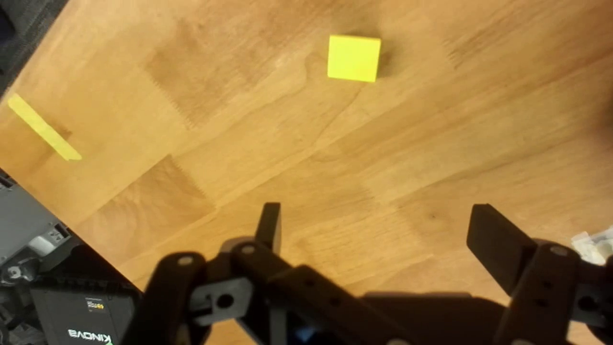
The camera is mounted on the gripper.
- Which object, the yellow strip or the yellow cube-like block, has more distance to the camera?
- The yellow strip.
